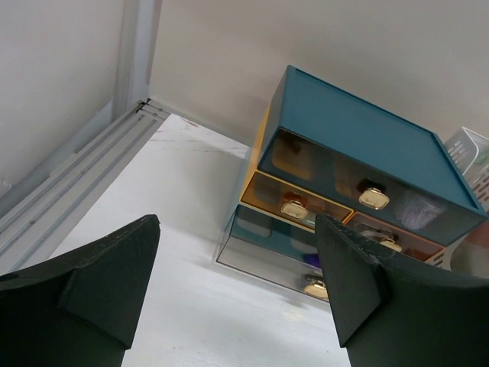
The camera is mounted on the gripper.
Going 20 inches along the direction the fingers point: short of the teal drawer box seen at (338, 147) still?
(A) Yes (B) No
(B) No
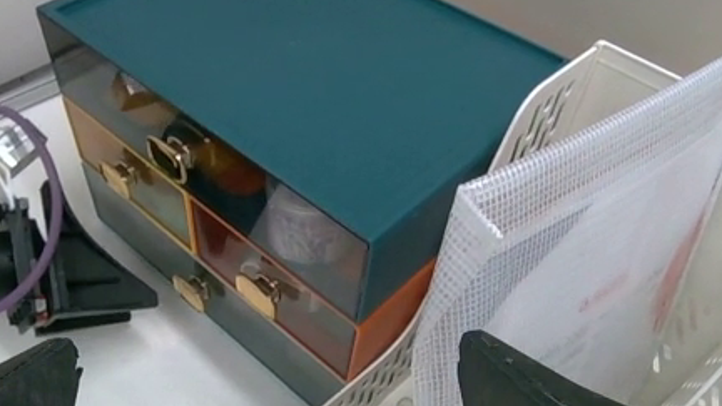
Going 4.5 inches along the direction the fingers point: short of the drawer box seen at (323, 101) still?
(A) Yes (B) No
(A) Yes
